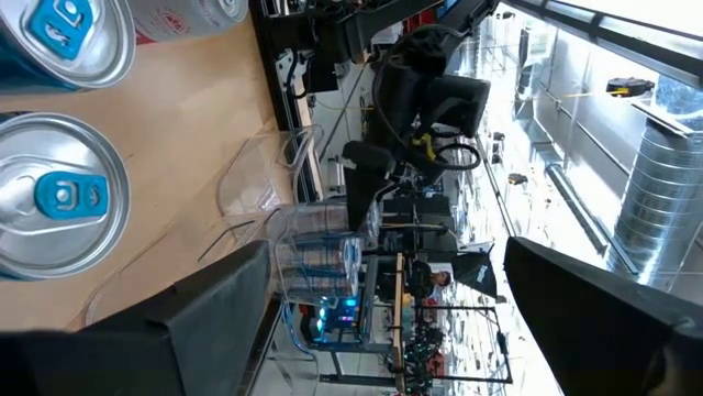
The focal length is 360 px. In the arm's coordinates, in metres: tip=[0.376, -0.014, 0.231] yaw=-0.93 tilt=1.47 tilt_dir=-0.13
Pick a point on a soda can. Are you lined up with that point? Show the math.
Soda can: at (67, 37)
Going straight down, the gripper lands at: (95, 268)
Offset right in the image: about -0.038 m
Offset up in the image: about 0.067 m
Image right, in the arm's axes = (cos(yaw), sin(yaw)) = (cos(-0.93), sin(-0.93)) = (0.598, -0.802)
Image up, in the arm's axes = (-sin(yaw), cos(yaw)) = (0.802, 0.598)
Move = offset right * image right + offset up * image up = -0.038 * (0.598, -0.802) + 0.067 * (0.802, 0.598) = (0.031, 0.071) m
New position = tip + move = (0.376, -0.014) + (0.031, 0.071) = (0.407, 0.057) m
Length of the move = sqrt(0.031^2 + 0.071^2) = 0.077 m
Lined up (within 0.02 m)? 0.077 >= 0.02, so no
